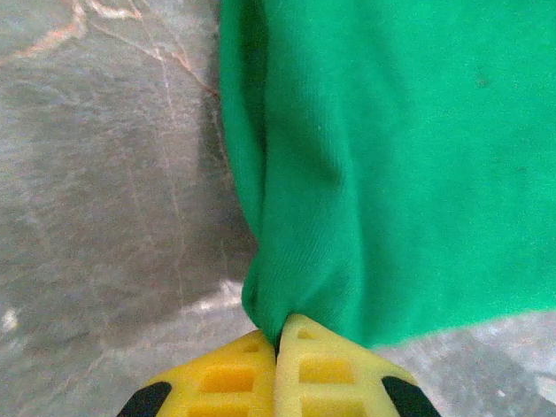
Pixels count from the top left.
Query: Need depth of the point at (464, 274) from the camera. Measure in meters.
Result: 0.142 meters
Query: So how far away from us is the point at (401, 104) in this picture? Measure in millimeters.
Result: 121 millimeters
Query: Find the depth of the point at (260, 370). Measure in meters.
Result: 0.068 meters
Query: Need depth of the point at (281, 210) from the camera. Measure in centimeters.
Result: 9.9 centimeters
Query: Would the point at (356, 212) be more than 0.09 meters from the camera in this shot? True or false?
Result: true
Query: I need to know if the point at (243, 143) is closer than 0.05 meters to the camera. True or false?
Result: false
